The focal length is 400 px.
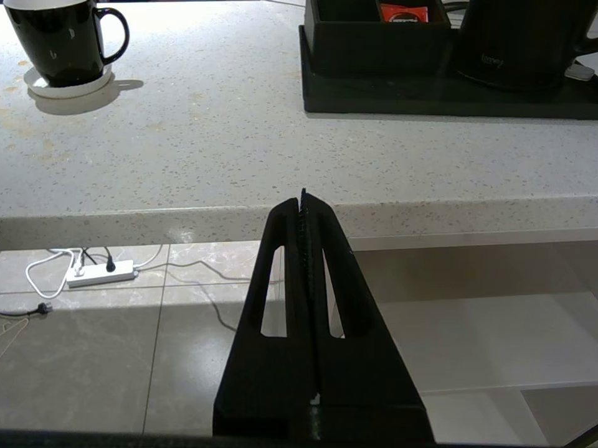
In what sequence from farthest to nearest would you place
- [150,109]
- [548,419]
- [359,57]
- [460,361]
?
1. [548,419]
2. [460,361]
3. [359,57]
4. [150,109]

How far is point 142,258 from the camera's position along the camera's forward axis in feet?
4.44

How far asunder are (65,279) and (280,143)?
1195 millimetres

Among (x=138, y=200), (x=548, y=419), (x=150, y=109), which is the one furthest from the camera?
(x=548, y=419)

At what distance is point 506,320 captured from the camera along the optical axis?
0.74 m

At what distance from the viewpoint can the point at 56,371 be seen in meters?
1.08

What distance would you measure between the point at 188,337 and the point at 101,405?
287mm

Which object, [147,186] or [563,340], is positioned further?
[563,340]

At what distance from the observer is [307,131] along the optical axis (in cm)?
40.6

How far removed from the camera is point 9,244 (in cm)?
30.4

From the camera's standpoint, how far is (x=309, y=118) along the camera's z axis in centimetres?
42.4

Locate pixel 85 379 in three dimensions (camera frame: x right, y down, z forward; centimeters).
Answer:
(-60.1, 43.6, 107.4)

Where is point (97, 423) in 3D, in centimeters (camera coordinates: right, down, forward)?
(-53.1, 52.4, 100.6)

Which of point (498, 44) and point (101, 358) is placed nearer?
point (498, 44)

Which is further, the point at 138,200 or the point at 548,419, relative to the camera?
the point at 548,419

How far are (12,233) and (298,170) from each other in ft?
0.78

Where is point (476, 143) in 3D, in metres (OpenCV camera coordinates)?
(0.171, -0.078, 0.405)

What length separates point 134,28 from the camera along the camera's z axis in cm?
58.6

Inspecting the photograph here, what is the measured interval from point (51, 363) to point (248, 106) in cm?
106.7

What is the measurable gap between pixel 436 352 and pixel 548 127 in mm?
409

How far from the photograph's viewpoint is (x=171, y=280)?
1.30m

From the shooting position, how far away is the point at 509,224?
0.37 meters

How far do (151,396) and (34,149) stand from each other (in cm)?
90.1
